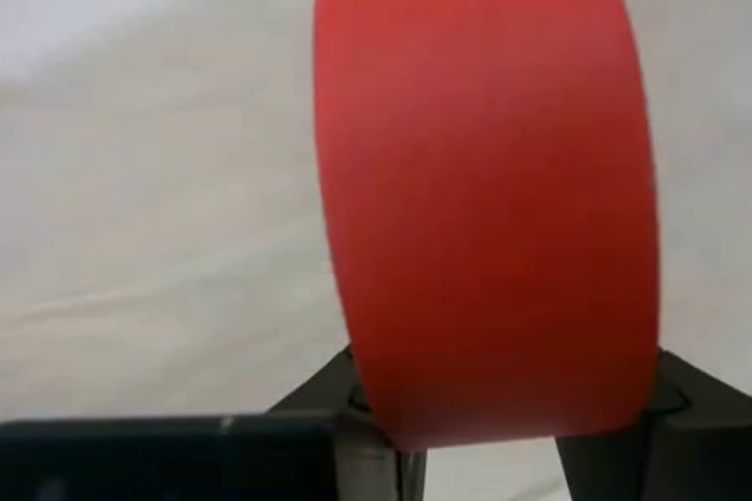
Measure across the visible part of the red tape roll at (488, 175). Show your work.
Real span ~ 3.4 cm
Edges: (324, 197), (652, 158)
Span in pixels = sqrt((652 - 324)**2 + (197 - 158)**2) = 330 px
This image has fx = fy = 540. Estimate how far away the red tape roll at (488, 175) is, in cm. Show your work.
Distance = focal length * real span / span in pixels = 540 * 3.4 / 330 = 5.6 cm
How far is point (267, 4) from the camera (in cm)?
14.3
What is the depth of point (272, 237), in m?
0.159
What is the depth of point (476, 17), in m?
0.057
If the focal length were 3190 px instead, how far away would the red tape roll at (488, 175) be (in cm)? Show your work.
Distance = focal length * real span / span in pixels = 3190 * 3.4 / 330 = 32.9 cm
